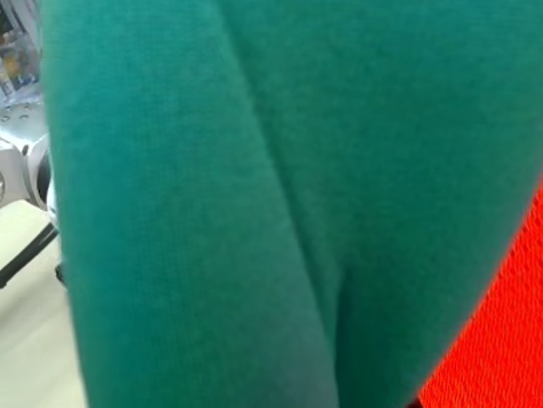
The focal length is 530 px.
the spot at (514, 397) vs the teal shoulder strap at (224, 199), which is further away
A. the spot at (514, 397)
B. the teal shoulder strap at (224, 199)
A
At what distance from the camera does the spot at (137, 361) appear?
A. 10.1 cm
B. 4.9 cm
B
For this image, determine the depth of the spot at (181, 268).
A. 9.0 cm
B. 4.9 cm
B
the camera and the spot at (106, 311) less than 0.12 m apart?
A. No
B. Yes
B
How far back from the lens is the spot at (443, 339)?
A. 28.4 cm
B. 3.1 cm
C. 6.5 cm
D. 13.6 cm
C
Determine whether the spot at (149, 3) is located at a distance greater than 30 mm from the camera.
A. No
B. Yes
B
